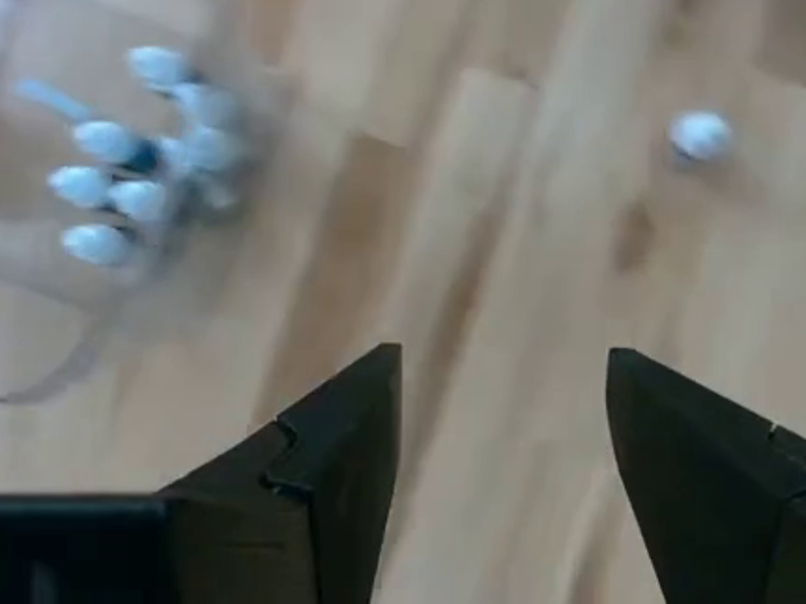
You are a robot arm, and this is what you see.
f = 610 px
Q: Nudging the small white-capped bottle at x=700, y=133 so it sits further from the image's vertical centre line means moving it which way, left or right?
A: right
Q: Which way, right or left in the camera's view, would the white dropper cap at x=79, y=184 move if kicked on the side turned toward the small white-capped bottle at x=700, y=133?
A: left
